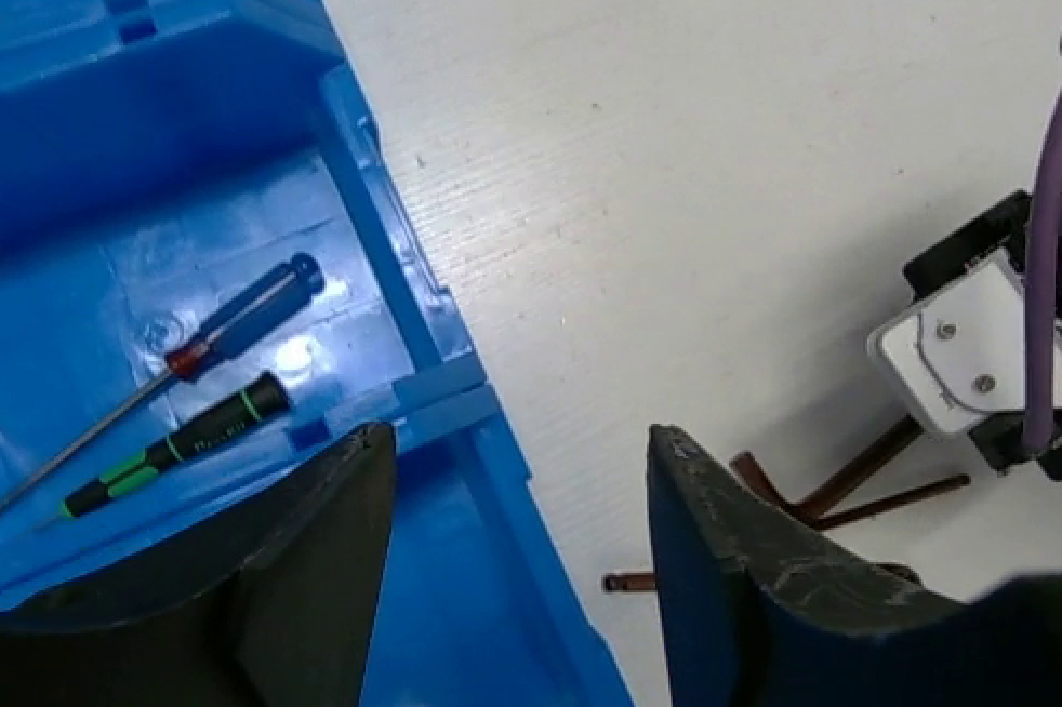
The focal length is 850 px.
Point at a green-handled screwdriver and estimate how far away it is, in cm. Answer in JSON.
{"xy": [258, 403], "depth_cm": 35.7}
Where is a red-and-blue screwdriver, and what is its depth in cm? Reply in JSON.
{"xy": [288, 286], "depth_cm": 36.2}
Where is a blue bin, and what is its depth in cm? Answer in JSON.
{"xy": [96, 161], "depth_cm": 32.5}
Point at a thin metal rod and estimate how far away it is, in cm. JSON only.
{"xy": [163, 377], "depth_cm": 35.4}
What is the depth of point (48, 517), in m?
0.34
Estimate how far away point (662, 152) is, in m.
0.42
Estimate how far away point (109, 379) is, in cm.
35.6
